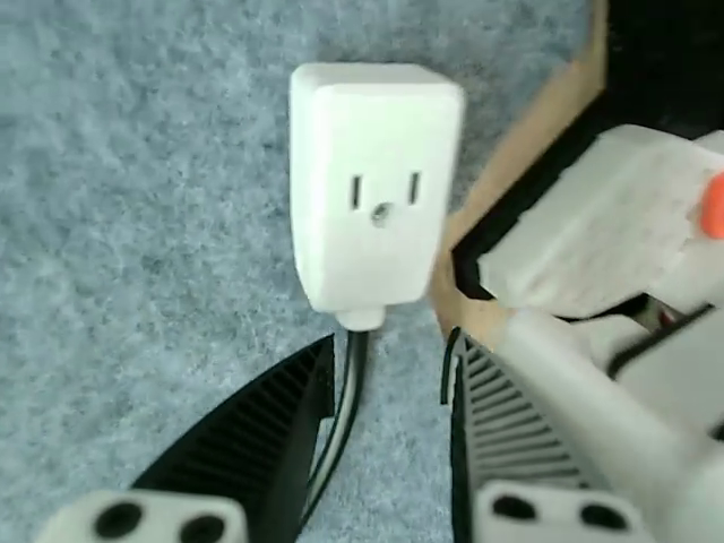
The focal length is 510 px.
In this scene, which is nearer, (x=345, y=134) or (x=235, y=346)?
(x=345, y=134)

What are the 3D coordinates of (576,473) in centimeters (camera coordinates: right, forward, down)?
(3.6, 8.3, 3.4)

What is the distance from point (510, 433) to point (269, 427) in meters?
0.04

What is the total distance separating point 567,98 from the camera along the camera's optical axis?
133 millimetres

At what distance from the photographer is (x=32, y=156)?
10.2cm

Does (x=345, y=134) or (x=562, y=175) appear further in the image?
(x=562, y=175)

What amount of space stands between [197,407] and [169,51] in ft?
0.29

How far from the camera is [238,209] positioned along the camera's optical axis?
0.12m

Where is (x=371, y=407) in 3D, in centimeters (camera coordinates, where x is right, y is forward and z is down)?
(0.6, 15.3, 4.2)

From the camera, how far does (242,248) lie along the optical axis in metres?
0.12

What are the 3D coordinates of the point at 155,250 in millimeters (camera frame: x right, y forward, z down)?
(-45, 117, -3)

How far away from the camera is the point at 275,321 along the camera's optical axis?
0.13m

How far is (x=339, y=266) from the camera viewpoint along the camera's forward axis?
0.12m

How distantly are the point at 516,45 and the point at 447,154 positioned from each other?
1.43 inches

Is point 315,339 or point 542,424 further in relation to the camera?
point 315,339

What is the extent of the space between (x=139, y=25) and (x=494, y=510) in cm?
10.4

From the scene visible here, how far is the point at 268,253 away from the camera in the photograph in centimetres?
12.6

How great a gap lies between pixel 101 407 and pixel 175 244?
48 millimetres

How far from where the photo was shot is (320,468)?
153 millimetres

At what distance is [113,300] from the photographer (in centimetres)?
11.9

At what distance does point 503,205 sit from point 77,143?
4.02 inches
